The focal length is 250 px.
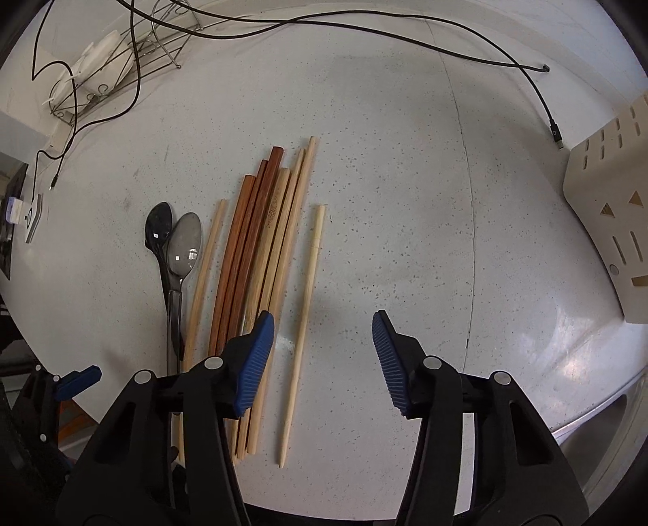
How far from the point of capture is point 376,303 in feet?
0.490

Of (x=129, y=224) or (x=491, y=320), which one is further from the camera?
(x=129, y=224)

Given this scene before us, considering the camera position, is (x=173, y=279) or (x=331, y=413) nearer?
(x=331, y=413)

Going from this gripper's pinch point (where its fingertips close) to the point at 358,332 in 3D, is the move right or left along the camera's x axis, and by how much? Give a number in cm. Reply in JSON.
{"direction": "right", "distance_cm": 2.1}

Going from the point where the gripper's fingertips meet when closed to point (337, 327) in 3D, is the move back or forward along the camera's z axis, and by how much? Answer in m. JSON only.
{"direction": "forward", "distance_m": 0.021}

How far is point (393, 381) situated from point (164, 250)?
18.0cm

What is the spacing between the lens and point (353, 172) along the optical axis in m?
0.160

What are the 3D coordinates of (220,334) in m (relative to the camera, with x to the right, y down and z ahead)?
(-0.069, 0.054, 0.154)

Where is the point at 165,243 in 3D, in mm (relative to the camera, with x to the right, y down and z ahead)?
(-122, -9, 165)

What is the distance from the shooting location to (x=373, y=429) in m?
0.139

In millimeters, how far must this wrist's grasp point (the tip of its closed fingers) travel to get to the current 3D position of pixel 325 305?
24

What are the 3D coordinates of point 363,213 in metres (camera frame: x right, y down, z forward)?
(0.026, -0.027, 0.156)

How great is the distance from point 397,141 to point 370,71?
7.8cm

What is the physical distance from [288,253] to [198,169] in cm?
10.6

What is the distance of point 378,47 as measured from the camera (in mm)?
172

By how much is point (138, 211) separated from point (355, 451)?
0.881 feet

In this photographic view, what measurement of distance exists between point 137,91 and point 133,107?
0.029m

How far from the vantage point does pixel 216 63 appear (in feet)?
0.632

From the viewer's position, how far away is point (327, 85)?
0.171m

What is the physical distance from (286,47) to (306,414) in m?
0.322

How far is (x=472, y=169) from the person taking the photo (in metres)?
0.151

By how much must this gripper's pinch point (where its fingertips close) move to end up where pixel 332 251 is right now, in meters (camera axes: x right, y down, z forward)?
(0.005, -0.039, 0.027)

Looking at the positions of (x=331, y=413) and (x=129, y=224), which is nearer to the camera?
(x=331, y=413)

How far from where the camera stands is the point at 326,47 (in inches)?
6.99

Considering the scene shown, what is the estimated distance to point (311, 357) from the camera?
0.150 m
